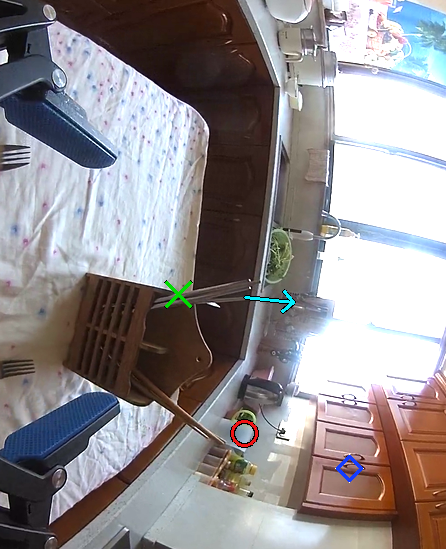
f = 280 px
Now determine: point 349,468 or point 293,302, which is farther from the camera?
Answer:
Point 293,302
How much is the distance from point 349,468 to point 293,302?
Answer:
1005 millimetres
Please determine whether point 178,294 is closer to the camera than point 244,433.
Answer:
Yep
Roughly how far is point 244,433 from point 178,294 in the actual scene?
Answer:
980 millimetres
